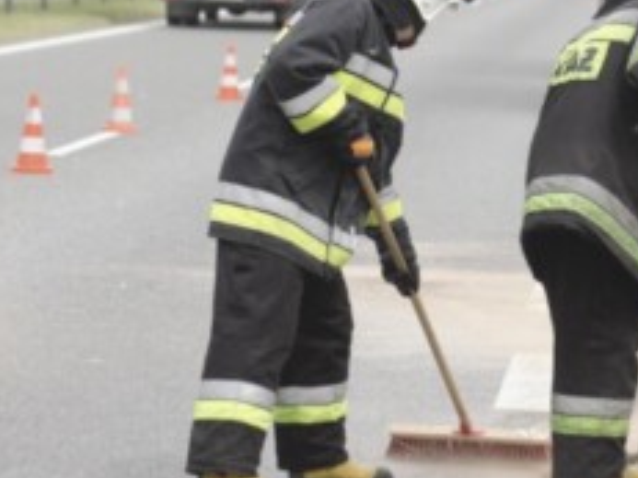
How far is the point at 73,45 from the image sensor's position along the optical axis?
37.6 meters

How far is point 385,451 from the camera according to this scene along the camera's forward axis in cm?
965

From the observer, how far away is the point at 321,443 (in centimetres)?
884

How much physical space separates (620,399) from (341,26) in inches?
51.0

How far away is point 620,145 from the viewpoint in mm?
8168

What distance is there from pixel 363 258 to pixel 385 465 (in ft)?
20.4

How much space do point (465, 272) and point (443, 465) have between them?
5570 mm

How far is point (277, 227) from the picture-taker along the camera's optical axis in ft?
27.8

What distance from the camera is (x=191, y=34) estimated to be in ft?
140

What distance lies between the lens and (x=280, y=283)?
8.49 meters

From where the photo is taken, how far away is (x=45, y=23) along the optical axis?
4379 cm

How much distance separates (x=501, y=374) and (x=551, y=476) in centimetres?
287

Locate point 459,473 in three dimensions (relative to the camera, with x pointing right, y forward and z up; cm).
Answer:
(43, 921, -72)

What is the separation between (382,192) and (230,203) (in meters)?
0.50

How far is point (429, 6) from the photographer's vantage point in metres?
8.73

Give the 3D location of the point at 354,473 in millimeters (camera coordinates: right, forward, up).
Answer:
(105, 8845, -687)

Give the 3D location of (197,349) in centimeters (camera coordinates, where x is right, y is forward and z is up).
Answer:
(-48, 1188, -43)

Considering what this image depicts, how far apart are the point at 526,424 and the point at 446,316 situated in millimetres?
2953
